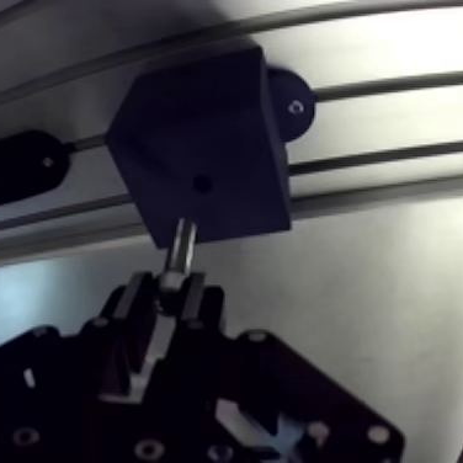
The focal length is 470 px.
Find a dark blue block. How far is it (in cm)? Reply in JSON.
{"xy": [192, 138], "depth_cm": 20.7}
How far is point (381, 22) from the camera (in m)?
0.229
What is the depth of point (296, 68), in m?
0.251
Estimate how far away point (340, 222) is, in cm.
31.7
